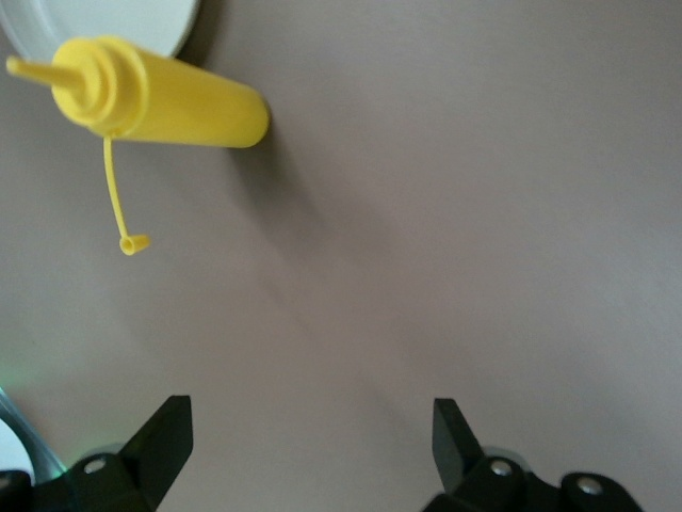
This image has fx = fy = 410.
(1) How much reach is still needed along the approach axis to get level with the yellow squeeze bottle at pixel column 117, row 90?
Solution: Around 1.6 in forward.
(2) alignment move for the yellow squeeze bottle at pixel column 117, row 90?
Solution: 3.6 in to the left and 5.2 in up, then it's aligned.
